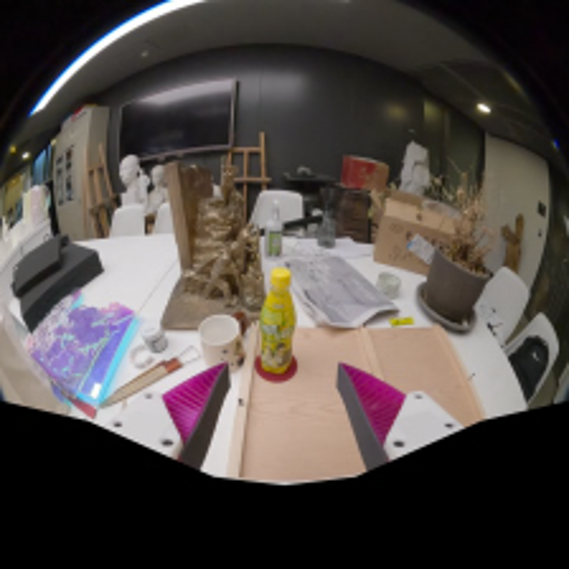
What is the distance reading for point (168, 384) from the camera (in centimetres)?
38.3

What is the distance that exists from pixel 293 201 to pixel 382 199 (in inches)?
37.90

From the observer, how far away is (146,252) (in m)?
0.879

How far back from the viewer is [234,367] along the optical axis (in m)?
0.427

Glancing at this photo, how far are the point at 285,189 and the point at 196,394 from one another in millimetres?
2396

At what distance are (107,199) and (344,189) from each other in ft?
8.859

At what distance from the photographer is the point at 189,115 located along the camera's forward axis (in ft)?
5.432

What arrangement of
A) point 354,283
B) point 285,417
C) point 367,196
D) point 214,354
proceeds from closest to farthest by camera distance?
1. point 285,417
2. point 214,354
3. point 354,283
4. point 367,196

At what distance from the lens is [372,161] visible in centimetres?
181.1

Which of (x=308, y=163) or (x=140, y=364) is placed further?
(x=308, y=163)

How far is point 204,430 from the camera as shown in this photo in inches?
3.48

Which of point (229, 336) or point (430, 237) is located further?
point (430, 237)

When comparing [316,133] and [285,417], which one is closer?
[285,417]

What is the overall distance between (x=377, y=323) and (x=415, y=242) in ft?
1.464

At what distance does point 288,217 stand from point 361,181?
855 mm

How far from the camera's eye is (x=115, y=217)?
139.6cm

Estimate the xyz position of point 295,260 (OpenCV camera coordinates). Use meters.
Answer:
(0.042, -0.089, 0.845)

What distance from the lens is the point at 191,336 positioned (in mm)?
504

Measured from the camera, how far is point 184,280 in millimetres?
582

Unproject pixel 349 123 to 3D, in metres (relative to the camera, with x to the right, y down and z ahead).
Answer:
(0.717, -1.789, 1.912)

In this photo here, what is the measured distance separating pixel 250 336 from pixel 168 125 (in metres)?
2.476

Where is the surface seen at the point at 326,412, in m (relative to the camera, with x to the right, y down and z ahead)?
(0.078, 0.243, 0.363)

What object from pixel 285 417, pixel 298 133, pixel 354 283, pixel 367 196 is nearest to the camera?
pixel 285 417
